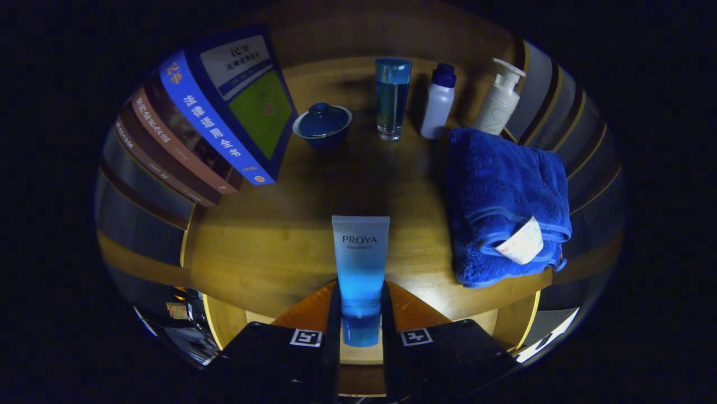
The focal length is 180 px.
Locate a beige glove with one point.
I don't see a beige glove.
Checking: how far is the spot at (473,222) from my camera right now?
It's 12.0 centimeters away.
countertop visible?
Yes
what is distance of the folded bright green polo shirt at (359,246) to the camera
No folded bright green polo shirt in view, so I can't say.
